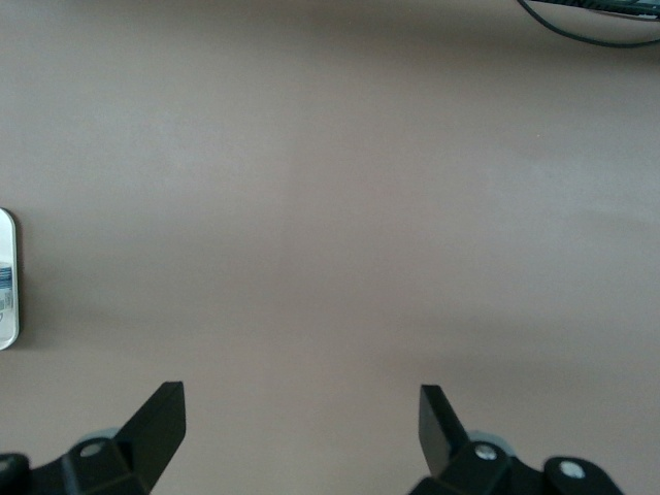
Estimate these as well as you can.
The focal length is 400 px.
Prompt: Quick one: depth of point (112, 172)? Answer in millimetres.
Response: 588mm

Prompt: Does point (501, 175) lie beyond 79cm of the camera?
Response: no

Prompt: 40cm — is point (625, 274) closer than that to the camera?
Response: no

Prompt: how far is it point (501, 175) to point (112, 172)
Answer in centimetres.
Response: 57.5cm

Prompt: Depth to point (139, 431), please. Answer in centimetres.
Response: 11.6cm

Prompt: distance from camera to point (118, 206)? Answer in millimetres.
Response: 592mm

